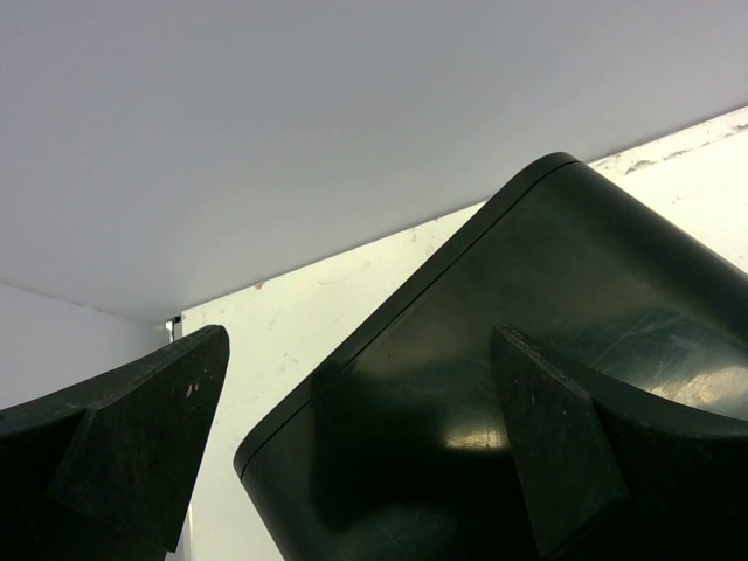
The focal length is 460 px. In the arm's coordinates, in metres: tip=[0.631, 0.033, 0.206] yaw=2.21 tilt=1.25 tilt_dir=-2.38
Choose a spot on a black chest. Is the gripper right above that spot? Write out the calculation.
Black chest: pixel (435, 340)
Going straight down, the gripper lands at: (382, 349)
Offset right in the picture ≈ 0.020 m
Offset up in the picture ≈ 0.001 m
Picture right, in the arm's axes = (cos(yaw), sin(yaw)) = (cos(2.21), sin(2.21)) = (-0.597, 0.803)
Picture up, in the arm's axes = (-sin(yaw), cos(yaw)) = (-0.803, -0.597)
Move = offset right * picture right + offset up * picture up = 0.020 * (-0.597, 0.803) + 0.001 * (-0.803, -0.597) = (-0.013, 0.015) m
Target = tip + move = (0.631, 0.033) + (-0.013, 0.015) = (0.618, 0.048) m
Distance to move = sqrt((-0.013)^2 + 0.015^2) = 0.01985 m
Lined up (within 0.02 m)? 0.01985 < 0.02, so yes
